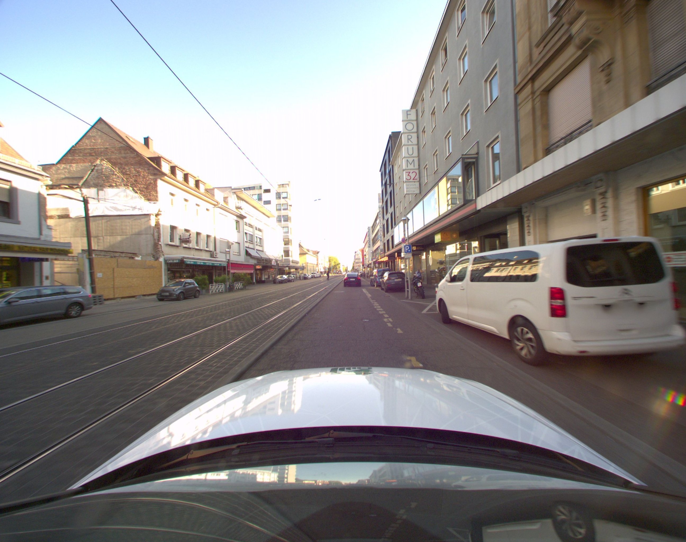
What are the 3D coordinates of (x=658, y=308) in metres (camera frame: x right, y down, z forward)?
(4.34, 0.54, 3.59)

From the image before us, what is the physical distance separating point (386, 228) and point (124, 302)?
35643mm

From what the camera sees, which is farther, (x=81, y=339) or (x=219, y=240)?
(x=219, y=240)

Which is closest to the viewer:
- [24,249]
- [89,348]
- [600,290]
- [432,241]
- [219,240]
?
[600,290]

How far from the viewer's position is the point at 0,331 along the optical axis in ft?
28.9

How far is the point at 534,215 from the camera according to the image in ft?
28.9

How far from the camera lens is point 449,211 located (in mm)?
14289

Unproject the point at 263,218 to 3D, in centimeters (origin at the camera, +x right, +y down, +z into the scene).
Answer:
(-1623, -967, 4925)

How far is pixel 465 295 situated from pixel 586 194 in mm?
5030

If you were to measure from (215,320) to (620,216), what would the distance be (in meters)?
11.4

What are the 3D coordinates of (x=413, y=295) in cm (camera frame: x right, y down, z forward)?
(394, 154, 1552)

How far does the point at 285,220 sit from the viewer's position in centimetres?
7618

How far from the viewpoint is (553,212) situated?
8451mm

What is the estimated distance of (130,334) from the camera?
6.80 meters

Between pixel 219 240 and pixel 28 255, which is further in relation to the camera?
pixel 219 240

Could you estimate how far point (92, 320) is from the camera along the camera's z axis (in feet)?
34.9

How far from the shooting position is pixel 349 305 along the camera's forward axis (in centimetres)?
1188

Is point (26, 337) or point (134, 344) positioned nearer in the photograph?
point (134, 344)

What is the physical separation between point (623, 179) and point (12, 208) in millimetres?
24071

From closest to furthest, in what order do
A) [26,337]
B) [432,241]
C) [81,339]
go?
[81,339], [26,337], [432,241]

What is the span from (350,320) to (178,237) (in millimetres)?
23642

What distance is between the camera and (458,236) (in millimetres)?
14104

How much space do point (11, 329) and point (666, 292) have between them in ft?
57.6
